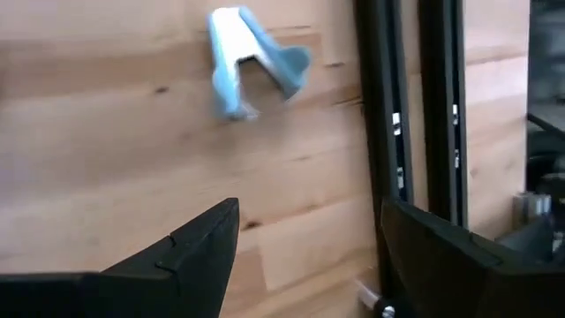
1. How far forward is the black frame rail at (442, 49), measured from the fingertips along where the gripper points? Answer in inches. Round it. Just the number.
5
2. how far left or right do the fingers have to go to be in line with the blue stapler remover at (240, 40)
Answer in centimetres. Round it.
3 left
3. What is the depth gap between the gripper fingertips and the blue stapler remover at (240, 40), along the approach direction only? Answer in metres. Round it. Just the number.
0.06
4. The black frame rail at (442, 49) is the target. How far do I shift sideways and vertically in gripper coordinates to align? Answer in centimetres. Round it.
10 right, then 6 up
